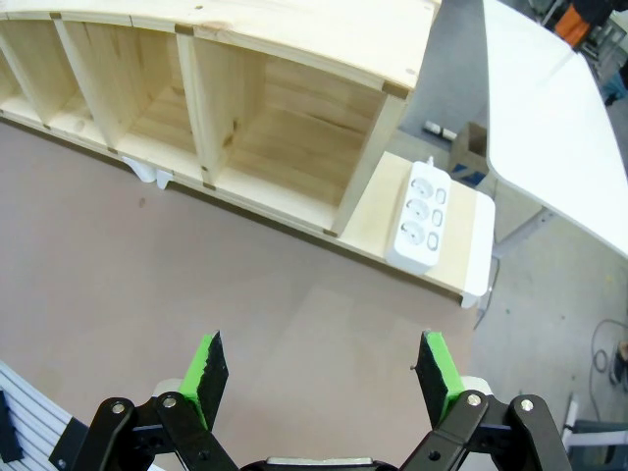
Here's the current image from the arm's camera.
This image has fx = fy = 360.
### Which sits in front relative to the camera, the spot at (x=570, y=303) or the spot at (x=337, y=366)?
The spot at (x=337, y=366)

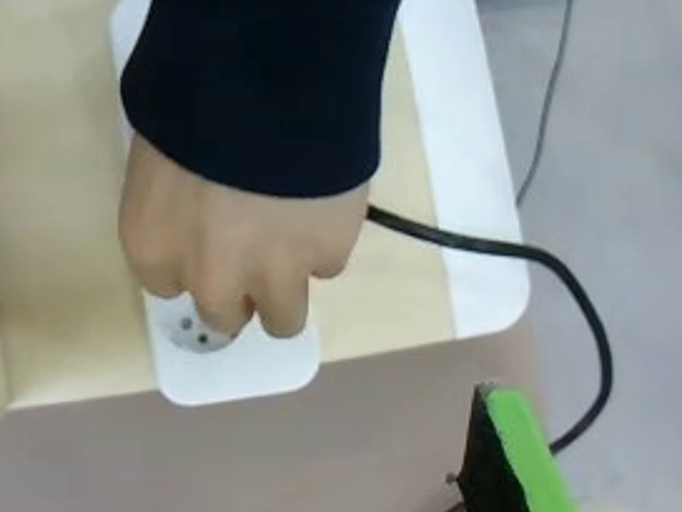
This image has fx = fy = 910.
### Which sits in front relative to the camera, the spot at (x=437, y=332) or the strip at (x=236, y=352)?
The strip at (x=236, y=352)

